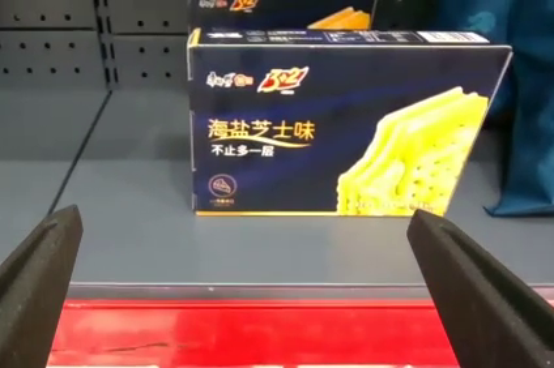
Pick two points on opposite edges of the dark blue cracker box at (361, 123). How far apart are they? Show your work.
Real size ≈ 16.3 cm
Edge pixels: (191, 121), (481, 125)
Apparent size = √((481 - 191)² + (125 - 121)²) = 290 px
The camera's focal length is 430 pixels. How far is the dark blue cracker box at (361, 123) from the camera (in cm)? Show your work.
Depth = focal length × real size / apparent size = 430 × 16.3 / 290 = 24.2 cm
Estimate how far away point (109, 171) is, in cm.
33.0
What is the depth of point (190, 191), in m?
0.31
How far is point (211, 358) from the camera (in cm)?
23.8
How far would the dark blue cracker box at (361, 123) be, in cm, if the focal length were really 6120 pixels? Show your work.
Depth = focal length × real size / apparent size = 6120 × 16.3 / 290 = 344.0 cm
